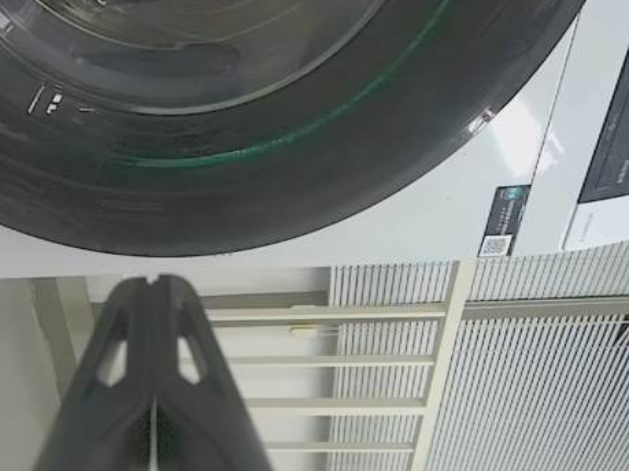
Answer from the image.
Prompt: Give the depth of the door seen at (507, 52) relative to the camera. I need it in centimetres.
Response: About 39.5 centimetres

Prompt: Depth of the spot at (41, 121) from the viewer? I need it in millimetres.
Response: About 386 millimetres

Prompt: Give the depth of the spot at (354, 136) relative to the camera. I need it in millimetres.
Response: About 419 millimetres

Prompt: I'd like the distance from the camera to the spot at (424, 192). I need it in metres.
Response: About 0.497 metres

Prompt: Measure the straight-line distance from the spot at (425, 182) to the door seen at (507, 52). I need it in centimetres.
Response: About 12.1 centimetres

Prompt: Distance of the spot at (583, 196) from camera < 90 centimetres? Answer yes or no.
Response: Yes

